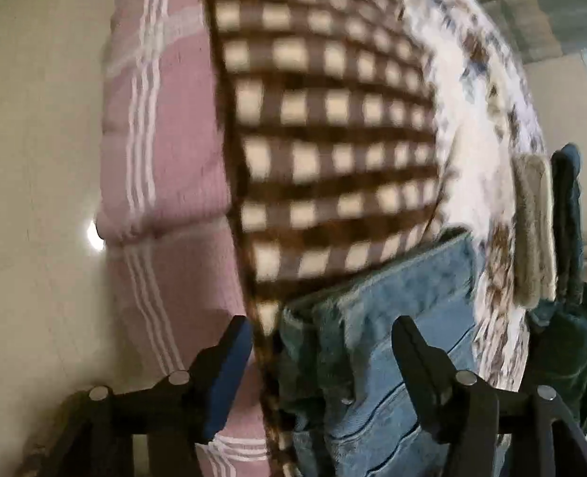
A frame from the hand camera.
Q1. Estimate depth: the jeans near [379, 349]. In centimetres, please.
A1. Depth: 13.5 centimetres.

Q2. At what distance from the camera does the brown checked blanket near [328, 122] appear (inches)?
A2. It's 5.4 inches away.

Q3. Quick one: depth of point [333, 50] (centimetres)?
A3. Approximately 13.8 centimetres.

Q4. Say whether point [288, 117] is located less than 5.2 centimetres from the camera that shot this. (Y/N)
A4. N

